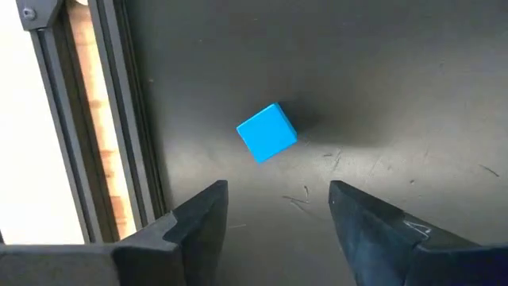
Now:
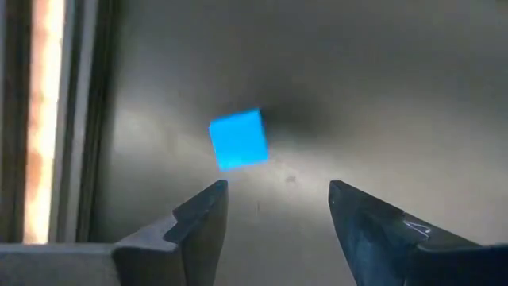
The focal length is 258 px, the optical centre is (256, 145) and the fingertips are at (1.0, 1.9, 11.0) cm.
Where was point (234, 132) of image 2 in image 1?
[258, 125]
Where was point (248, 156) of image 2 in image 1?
[278, 143]
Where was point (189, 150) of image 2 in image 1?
[229, 156]
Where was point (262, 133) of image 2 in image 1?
[285, 119]
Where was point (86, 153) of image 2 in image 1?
[151, 185]
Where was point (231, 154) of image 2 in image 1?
[262, 145]
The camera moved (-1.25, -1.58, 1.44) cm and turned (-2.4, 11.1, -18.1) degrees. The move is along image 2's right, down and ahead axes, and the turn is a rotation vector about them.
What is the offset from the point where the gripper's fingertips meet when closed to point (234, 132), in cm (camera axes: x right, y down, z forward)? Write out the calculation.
In image 1: (258, 125)
Lens distortion: small
Without the rotation = (258, 125) rotated by (2.4, -11.1, 18.1) degrees = (216, 108)
Shift in y = 108 - 132 = -24 px
Pixels from centre = 108 - 145 = -37 px
Depth = (focal length × move down - pixels from centre × move ahead) / shift = (258 × (-1.58) - (-37) × 1.44) / (-24) = (-407.64 - (-53.28)) / (-24) = -354.36 / (-24) = 14.8 cm
Right of the camera = (x - centre x) × depth / focal length = (234 - 256) × 14.8 / 258 = -1.3 cm
Down from the camera = (y - centre y) × depth / focal length = (132 - 145) × 14.8 / 258 = -0.7 cm
From the fingertips = (right, down, depth) - fingertips = (-1.3, -0.7, 14.8) - (1.0, 1.9, 11.0) = (-2.3, -2.6, 3.8) cm
Would the fingertips close on that exact spot? no
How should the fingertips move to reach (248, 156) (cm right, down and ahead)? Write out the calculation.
In image 1: (278, 143)
Lens distortion: small
Without the rotation = (278, 143) rotated by (2.4, -11.1, 18.1) degrees = (230, 131)
Shift in y = 131 - 156 = -25 px
Pixels from centre = 131 - 145 = -14 px
Depth = (focal length × move down - pixels from centre × move ahead) / shift = (258 × (-1.58) - (-14) × 1.44) / (-25) = (-407.64 - (-20.16)) / (-25) = -387.48 / (-25) = 15.5 cm
Right of the camera = (x - centre x) × depth / focal length = (248 - 256) × 15.5 / 258 = -0.5 cm
Down from the camera = (y - centre y) × depth / focal length = (156 - 145) × 15.5 / 258 = 0.7 cm
From the fingertips = (right, down, depth) - fingertips = (-0.5, 0.7, 15.5) - (1.0, 1.9, 11.0) = (-1.5, -1.2, 4.5) cm
Would the fingertips close on that exact spot? no
